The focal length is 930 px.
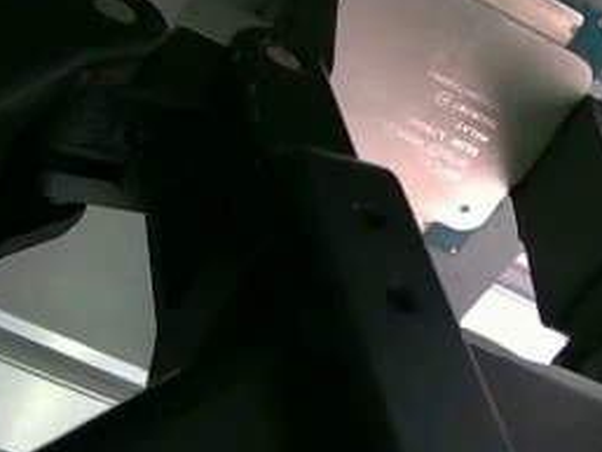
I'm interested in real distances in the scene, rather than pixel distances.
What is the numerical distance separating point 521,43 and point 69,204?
0.235 feet

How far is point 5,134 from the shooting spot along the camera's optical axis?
93 millimetres

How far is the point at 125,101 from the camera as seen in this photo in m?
0.105

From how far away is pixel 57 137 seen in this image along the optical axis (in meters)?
0.103

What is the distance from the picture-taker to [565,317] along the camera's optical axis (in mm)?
130

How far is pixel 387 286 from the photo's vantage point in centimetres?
7.9

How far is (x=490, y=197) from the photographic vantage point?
0.505 feet

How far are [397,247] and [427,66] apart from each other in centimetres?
6.1

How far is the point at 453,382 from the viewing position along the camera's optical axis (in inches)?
2.87

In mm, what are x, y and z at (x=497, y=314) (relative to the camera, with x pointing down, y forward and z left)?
(20, 212, -45)

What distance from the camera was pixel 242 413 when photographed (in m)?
0.074

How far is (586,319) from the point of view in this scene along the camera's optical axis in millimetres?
126

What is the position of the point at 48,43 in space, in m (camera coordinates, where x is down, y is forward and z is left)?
(-0.019, 0.097, 0.026)

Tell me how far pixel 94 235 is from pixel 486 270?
0.082m

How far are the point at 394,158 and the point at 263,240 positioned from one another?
0.212ft

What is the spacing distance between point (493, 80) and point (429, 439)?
0.279ft

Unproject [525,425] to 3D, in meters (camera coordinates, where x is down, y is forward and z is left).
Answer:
(0.017, 0.083, -0.020)

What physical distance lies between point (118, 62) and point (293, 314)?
0.124 ft
